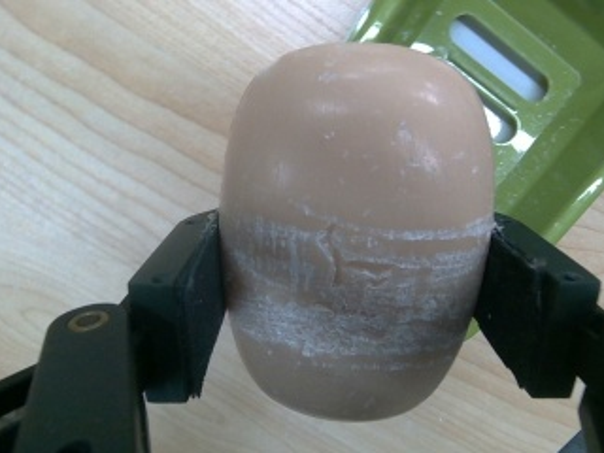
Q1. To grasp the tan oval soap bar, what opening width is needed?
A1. 0.057 m

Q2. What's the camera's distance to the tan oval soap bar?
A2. 0.077 m

